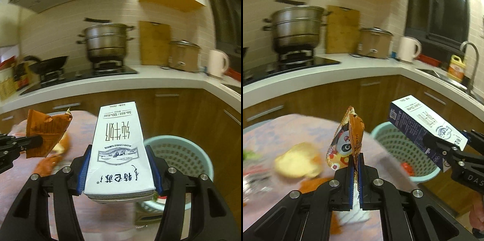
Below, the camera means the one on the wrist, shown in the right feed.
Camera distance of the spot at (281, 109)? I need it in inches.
Close to 14.6 inches.
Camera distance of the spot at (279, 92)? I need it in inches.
Close to 13.0 inches.
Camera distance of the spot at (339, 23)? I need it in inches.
Close to 31.2 inches.
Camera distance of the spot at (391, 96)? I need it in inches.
Close to 32.3 inches.
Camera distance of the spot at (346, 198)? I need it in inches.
Close to 2.6 inches.
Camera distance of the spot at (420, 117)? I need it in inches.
Close to 6.7 inches.
